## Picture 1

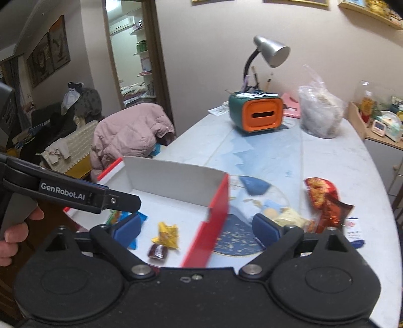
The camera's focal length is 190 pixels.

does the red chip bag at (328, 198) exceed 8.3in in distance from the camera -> yep
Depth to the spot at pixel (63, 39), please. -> 56.5in
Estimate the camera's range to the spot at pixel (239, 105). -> 25.3in
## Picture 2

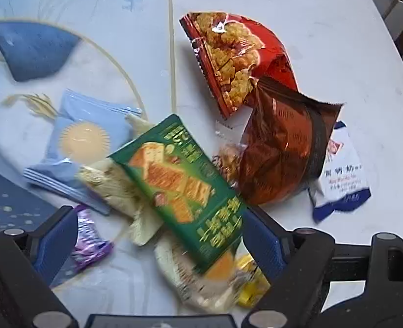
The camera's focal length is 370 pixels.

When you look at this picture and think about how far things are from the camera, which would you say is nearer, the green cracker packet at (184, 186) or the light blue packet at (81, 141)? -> the green cracker packet
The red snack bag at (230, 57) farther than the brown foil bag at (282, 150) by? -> 1.4in
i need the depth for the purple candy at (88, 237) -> 8.7in
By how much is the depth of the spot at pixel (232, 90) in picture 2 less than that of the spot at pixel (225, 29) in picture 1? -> 24.8in
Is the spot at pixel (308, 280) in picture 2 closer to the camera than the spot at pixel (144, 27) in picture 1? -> yep
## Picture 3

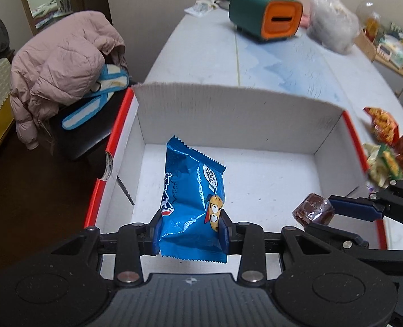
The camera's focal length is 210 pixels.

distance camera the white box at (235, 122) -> 10.7in
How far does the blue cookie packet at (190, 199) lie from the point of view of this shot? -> 5.3in
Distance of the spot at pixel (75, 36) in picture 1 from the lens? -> 53.7in
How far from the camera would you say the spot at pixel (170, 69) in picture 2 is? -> 12.3in
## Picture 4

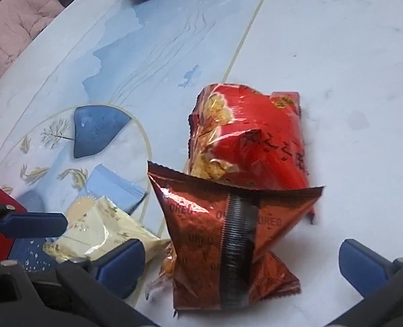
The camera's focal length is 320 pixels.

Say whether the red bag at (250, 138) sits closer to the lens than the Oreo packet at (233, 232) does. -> nope
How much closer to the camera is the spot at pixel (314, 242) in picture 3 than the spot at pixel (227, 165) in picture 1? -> 18.9in
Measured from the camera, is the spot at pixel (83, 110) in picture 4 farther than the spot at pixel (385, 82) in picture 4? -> yep
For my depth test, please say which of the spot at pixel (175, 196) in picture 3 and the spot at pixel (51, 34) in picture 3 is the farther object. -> the spot at pixel (51, 34) in picture 3
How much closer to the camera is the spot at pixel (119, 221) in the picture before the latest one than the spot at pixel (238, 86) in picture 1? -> 34.7in
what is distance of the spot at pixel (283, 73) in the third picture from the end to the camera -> 10.9in
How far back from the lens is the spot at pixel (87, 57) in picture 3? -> 24.7in
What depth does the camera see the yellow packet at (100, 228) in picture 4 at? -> 7.9in
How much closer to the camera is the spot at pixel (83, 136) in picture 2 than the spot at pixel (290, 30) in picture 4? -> 3.5in
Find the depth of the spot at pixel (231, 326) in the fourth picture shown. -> 7.2in
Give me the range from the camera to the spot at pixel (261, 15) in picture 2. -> 15.0in
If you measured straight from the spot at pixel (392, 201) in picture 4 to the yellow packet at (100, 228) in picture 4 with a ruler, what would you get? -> 7.9in
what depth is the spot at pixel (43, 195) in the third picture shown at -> 37.3in
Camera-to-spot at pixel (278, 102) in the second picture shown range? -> 8.8in
